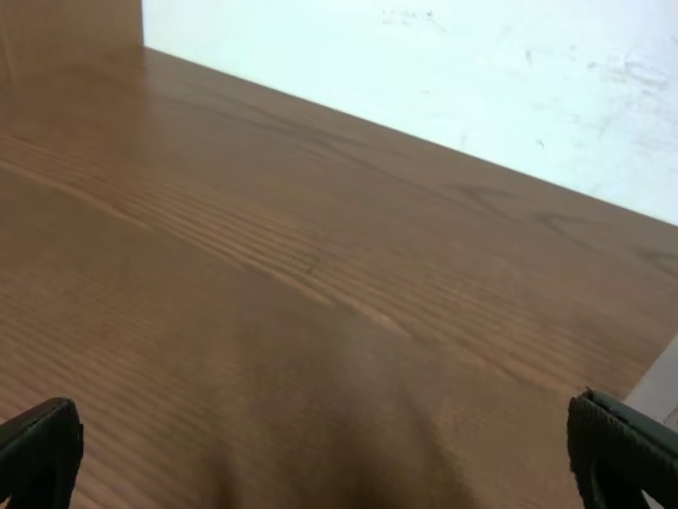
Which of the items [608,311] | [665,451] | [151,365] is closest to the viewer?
[665,451]

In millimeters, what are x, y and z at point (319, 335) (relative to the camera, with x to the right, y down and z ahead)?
(-13, 56, 315)

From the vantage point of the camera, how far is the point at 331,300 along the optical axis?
1.131 feet

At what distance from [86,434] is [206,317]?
8.90 inches

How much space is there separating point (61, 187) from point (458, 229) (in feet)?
1.189

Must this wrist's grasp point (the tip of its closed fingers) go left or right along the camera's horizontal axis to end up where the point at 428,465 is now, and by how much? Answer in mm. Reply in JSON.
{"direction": "right", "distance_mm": 51}

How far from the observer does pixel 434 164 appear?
1.838 ft

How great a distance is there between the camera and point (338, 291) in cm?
35.3

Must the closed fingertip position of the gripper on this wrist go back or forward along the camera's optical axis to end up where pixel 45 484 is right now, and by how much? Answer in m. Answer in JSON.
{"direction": "back", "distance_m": 0.018}

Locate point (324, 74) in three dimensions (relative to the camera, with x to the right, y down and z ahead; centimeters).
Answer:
(-2.0, -24.3, 61.7)

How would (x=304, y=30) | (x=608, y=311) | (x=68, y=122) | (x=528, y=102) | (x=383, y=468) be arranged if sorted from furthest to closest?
1. (x=304, y=30)
2. (x=528, y=102)
3. (x=68, y=122)
4. (x=608, y=311)
5. (x=383, y=468)

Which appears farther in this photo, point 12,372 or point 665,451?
point 12,372

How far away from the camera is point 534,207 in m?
0.524

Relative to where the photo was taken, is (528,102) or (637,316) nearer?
(637,316)

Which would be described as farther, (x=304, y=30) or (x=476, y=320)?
(x=304, y=30)

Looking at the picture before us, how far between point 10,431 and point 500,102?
1.916 ft

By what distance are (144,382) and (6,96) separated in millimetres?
416

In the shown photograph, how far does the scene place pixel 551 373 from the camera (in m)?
0.329

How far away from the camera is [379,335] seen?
32.6 cm

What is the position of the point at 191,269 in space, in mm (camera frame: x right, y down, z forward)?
(-110, 11, 343)

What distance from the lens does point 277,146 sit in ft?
1.710

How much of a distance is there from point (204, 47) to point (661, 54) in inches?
22.49

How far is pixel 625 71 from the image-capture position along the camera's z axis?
49.0cm

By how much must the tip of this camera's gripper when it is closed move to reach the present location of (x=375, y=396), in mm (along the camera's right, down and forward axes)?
(23, 55, 190)

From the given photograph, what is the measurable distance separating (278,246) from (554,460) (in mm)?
310

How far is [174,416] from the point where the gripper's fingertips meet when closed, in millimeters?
189

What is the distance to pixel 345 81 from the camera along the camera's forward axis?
612 millimetres
